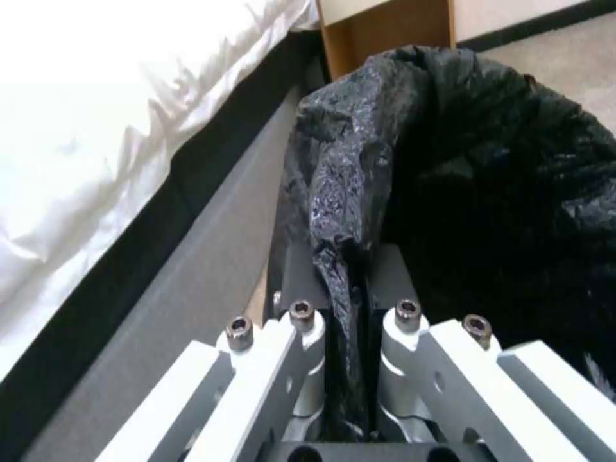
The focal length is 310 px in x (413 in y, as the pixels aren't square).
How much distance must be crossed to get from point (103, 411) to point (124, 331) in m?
0.083

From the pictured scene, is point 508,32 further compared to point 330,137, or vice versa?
point 508,32

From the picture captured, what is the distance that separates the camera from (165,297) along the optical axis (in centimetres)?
51.8

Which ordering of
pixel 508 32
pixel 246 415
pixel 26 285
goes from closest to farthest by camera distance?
pixel 246 415, pixel 26 285, pixel 508 32

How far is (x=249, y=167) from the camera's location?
2.447 feet

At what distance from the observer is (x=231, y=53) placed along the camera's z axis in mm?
641

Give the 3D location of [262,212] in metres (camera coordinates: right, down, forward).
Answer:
(-0.117, -0.039, 0.775)

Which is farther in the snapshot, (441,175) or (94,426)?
(94,426)

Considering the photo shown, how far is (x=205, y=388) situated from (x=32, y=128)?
393 mm

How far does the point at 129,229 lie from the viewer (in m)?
0.460

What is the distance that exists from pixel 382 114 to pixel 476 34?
1.327 meters

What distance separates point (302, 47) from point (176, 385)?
3.707 ft

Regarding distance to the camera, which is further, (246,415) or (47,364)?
(47,364)

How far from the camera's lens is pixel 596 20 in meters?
1.021

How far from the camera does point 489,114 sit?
0.555 ft

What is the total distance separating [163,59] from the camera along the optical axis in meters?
0.487

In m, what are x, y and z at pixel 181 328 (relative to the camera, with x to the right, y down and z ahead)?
(-0.223, 0.123, 0.543)

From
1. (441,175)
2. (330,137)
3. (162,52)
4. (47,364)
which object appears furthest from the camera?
(162,52)

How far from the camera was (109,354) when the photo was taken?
0.439 m

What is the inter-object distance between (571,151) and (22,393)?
0.530 m

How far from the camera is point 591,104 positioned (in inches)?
29.52

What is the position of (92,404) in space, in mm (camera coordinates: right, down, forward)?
(-292, 172, 418)

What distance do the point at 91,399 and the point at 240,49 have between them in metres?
0.545
